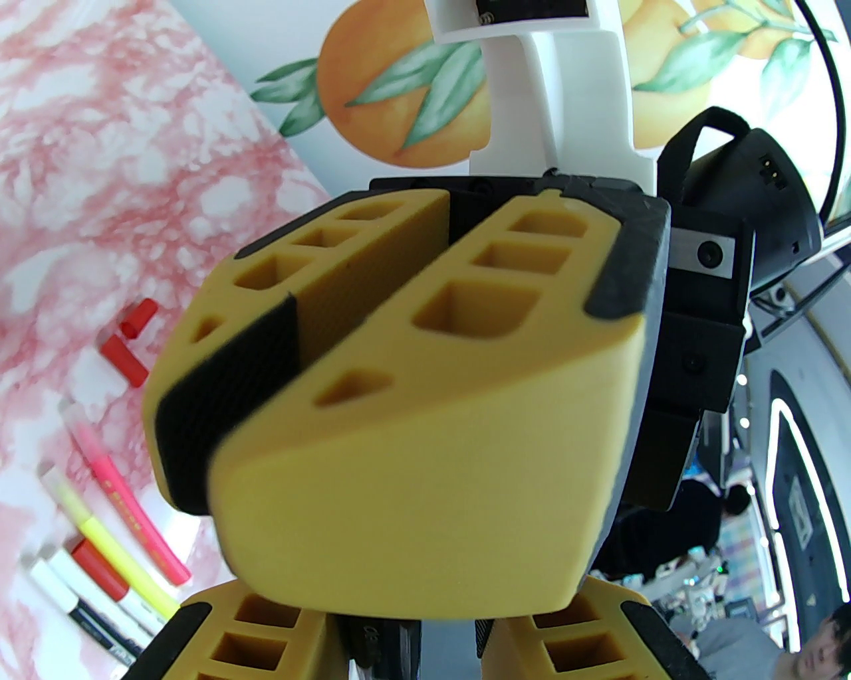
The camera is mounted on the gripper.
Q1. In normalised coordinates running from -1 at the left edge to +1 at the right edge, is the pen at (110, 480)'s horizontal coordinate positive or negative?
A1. negative

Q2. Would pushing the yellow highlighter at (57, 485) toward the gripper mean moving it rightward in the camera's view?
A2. yes

